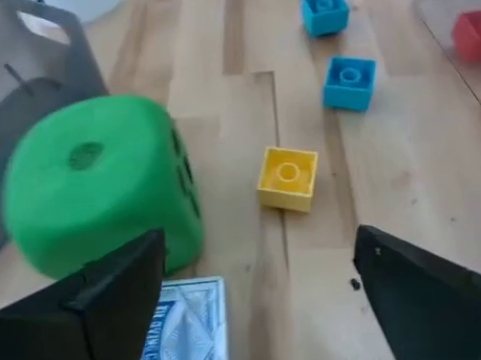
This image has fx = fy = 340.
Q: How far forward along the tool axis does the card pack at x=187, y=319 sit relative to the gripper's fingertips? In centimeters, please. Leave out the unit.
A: 3.7
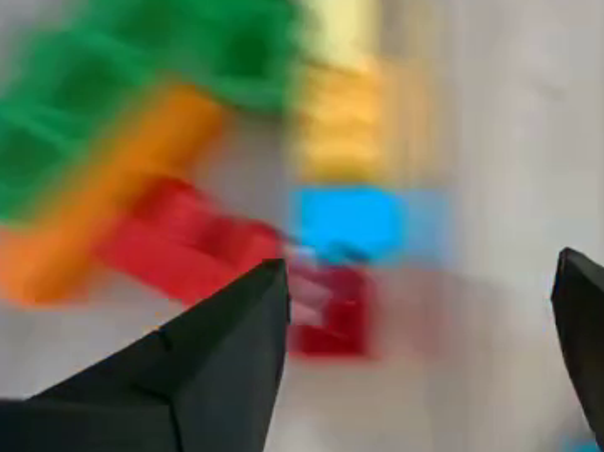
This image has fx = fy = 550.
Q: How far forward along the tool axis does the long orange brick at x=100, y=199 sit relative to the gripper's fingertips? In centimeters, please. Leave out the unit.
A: 7.7
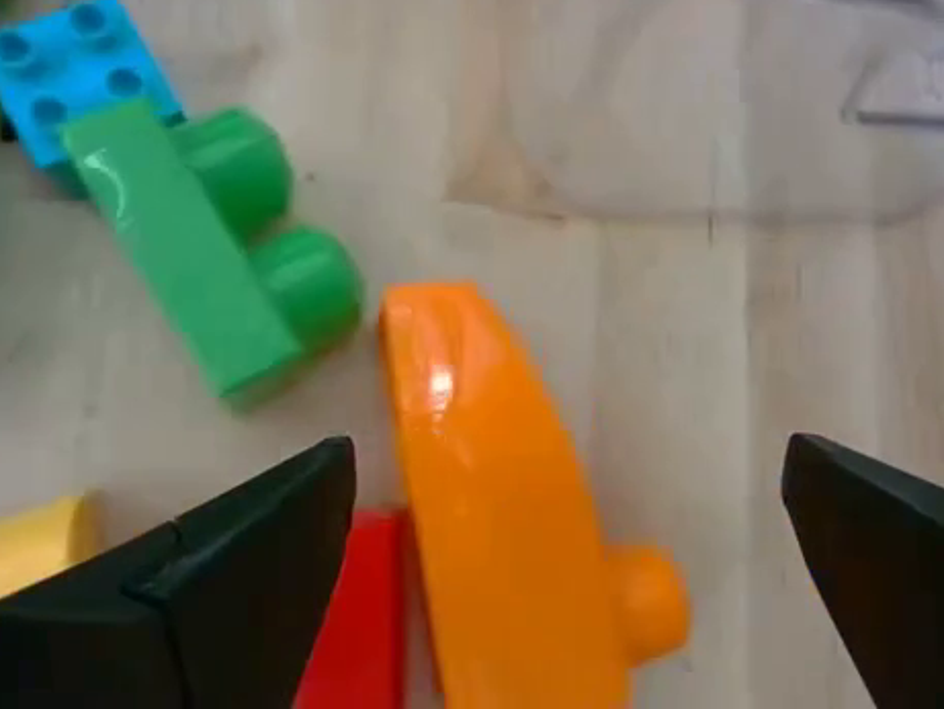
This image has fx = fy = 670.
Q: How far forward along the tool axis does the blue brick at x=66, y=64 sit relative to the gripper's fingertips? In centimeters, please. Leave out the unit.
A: 5.4
